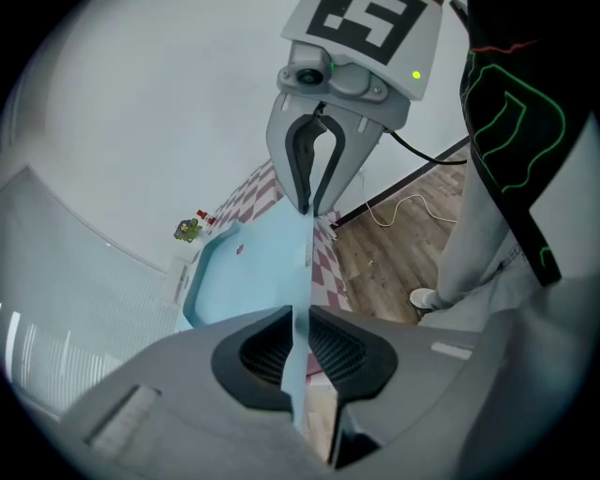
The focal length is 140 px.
Tell me the distance from the viewpoint to the small potted plant @ [188, 228].
(a) 504 millimeters (b) 132 millimeters (c) 67 millimeters (d) 257 millimeters
a
Estimate depth: the surface at [358, 214].
(a) 4213 millimeters (b) 1067 millimeters (c) 2120 millimeters (d) 537 millimeters
b
How far is the surface at [236, 152] from where the picture was taken?
(a) 610 millimeters (b) 375 millimeters
a
Depth estimate for the surface at [321, 283], please.
(a) 519 millimeters (b) 350 millimeters
b
Give me the range from the camera to the surface at [396, 307].
(a) 333 millimeters (b) 659 millimeters
b
How far does the camera sit from the surface at [207, 212]?
(a) 809 millimeters (b) 533 millimeters (c) 352 millimeters
a
